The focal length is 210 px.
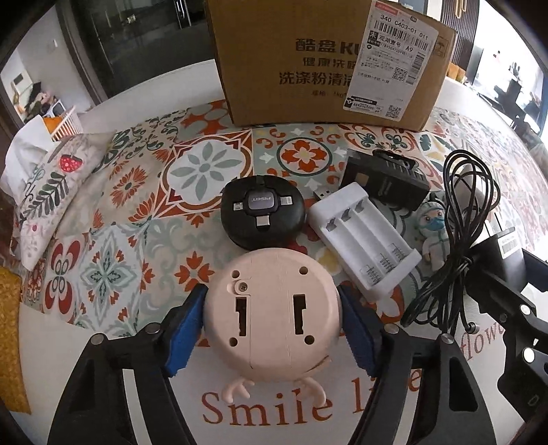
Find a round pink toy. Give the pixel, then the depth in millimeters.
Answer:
(274, 307), 91 millimeters

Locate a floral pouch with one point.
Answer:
(45, 198)

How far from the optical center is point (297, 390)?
0.099 meters

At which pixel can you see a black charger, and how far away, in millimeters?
(385, 180), 135 millimeters

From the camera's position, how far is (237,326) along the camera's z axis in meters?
0.088

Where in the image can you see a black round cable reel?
(262,215)

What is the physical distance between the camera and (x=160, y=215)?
0.535 feet

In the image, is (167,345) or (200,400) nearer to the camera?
(167,345)

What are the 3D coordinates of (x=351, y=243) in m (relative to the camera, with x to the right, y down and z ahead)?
(0.052, 0.007, 0.131)

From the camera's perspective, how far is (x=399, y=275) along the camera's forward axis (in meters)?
0.110

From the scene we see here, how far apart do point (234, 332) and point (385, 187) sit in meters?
0.139

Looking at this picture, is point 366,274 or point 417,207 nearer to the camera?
point 366,274

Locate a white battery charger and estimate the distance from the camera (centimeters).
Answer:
(362, 236), 13.3 centimeters

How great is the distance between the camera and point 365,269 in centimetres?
12.1

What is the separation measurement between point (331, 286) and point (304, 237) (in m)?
0.053

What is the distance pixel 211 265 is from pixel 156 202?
8.6 cm

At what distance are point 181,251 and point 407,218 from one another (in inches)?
7.03

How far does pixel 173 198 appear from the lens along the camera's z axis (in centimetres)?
17.1

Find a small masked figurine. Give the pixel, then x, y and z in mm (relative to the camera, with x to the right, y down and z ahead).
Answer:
[434,236], at (116, 3, 118)

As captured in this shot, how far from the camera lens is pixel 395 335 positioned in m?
0.066

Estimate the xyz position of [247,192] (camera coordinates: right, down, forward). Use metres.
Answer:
(-0.015, -0.026, 0.132)

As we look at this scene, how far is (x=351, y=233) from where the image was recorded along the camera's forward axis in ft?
0.442

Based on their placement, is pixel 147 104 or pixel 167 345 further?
pixel 147 104
